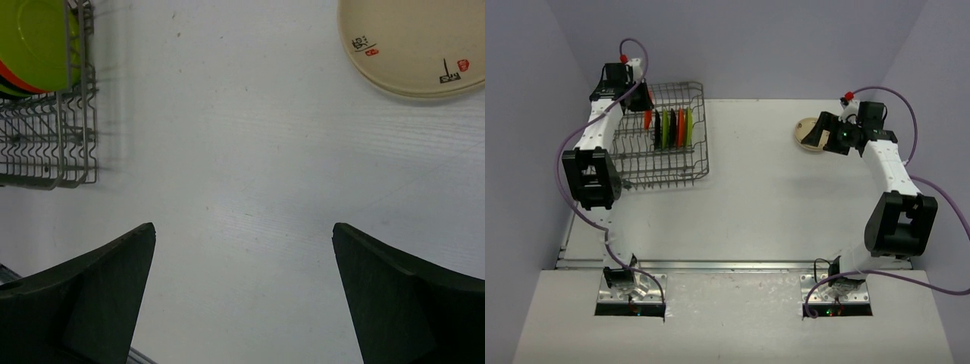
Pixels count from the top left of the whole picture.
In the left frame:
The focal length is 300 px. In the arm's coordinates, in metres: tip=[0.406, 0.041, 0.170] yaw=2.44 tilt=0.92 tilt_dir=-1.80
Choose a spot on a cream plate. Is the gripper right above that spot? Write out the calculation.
Cream plate: pixel (413, 45)
Spot straight below the gripper: (333, 198)
Gap right in the picture ≈ 0.070 m
Gap up in the picture ≈ 0.134 m
Picture right, in the arm's axes = (cos(yaw), sin(yaw)) = (cos(2.44), sin(2.44)) = (-0.764, 0.645)
Picture up, in the arm's axes = (-sin(yaw), cos(yaw)) = (-0.645, -0.764)
Move = gap right * picture right + gap up * picture up = 0.070 * (-0.764, 0.645) + 0.134 * (-0.645, -0.764) = (-0.140, -0.057) m
Goal = tip + move = (0.406, 0.041) + (-0.140, -0.057) = (0.266, -0.016) m
Length of the move = sqrt((-0.140)^2 + (-0.057)^2) = 0.151 m
Lined up (within 0.02 m)? 0.151 >= 0.02, so no
